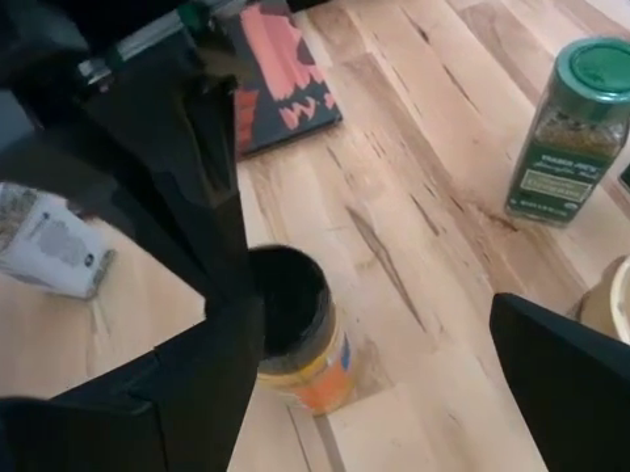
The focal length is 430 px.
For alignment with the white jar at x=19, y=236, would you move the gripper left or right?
left
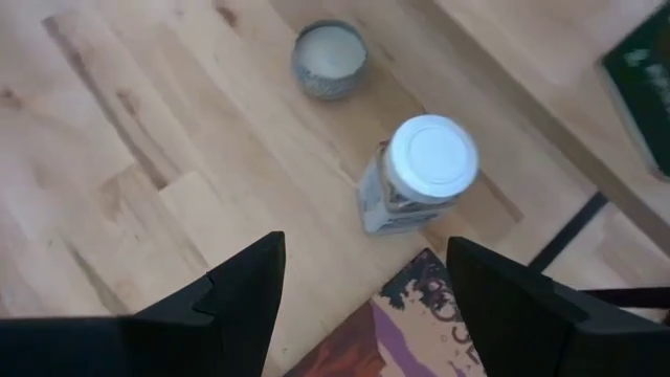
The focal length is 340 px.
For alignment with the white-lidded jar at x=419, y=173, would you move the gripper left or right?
right
